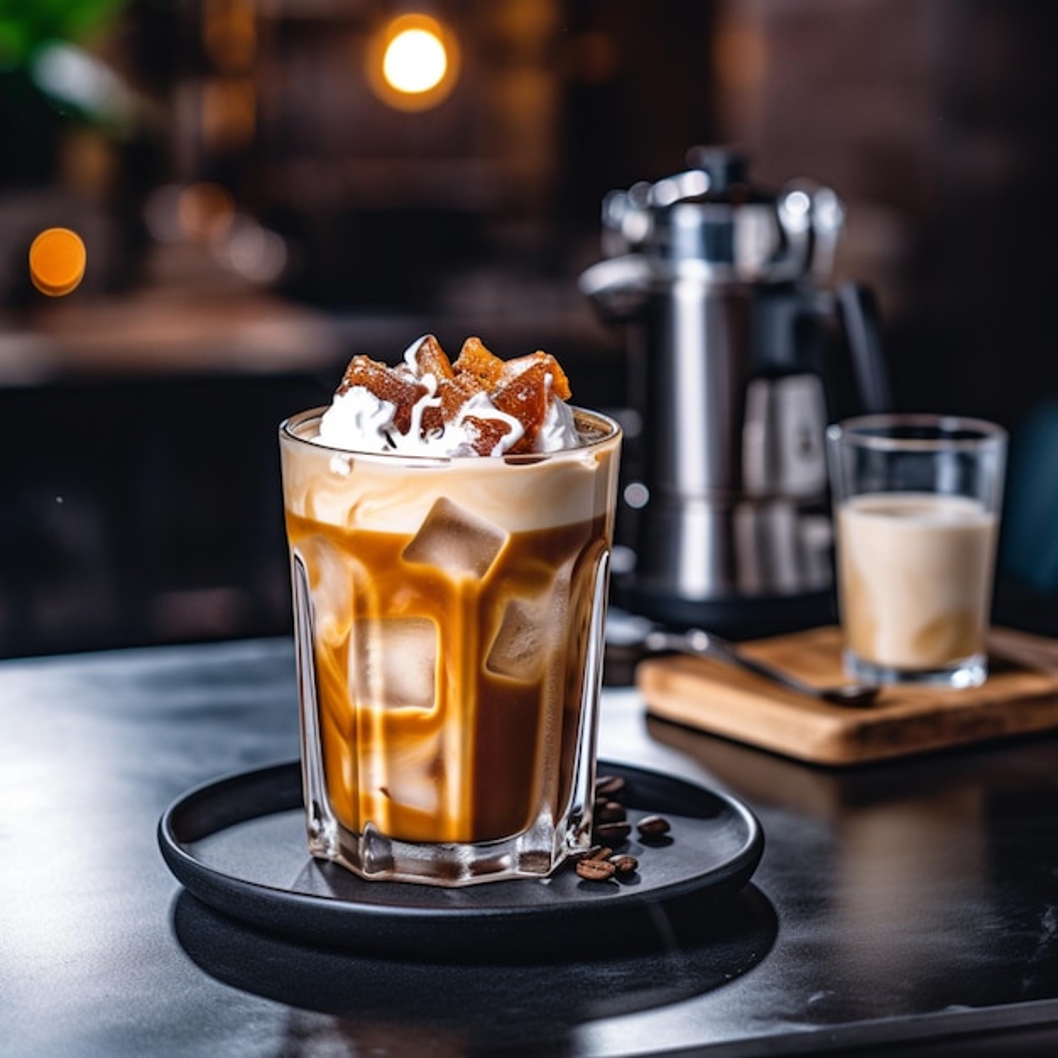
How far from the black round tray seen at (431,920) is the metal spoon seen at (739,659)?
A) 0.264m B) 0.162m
A)
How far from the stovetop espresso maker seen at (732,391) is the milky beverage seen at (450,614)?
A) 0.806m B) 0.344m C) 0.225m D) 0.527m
B)
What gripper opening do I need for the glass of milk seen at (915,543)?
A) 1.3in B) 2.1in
B)
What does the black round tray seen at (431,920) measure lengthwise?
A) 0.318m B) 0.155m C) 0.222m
B)
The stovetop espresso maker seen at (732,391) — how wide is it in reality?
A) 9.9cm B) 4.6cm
A)
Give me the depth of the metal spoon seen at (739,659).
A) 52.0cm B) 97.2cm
B)
